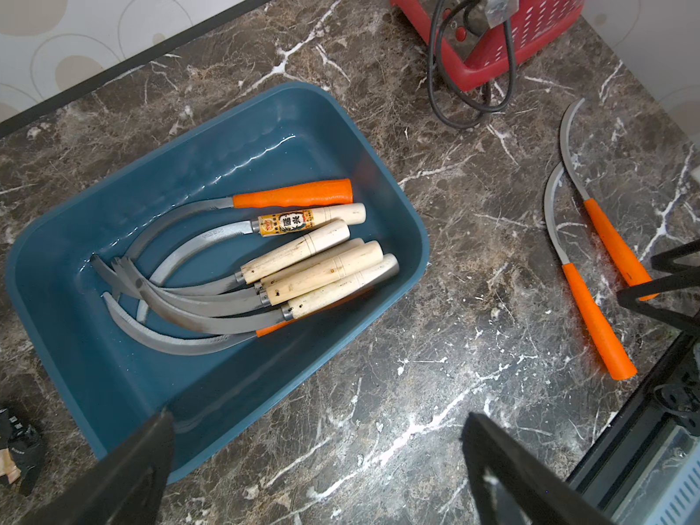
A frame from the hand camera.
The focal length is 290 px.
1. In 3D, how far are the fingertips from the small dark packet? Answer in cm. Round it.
35
